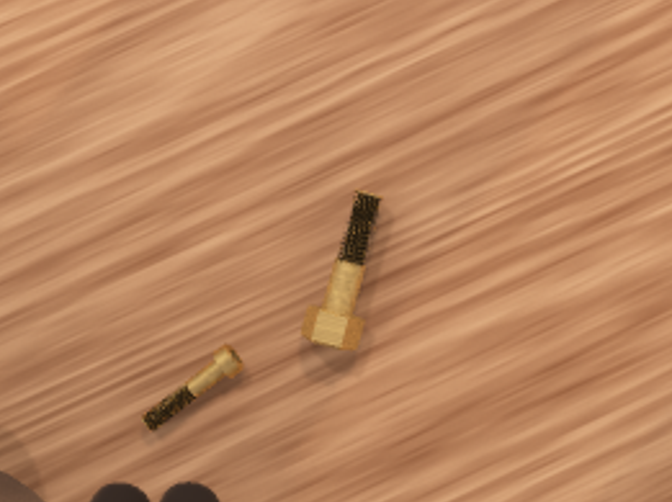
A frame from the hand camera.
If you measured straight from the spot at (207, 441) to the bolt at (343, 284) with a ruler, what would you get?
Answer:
5.2 cm
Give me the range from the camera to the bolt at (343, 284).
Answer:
25.8 cm
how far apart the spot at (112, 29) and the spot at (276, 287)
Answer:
7.9 cm
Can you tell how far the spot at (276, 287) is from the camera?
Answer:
27.0 cm
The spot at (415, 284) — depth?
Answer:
26.6 cm
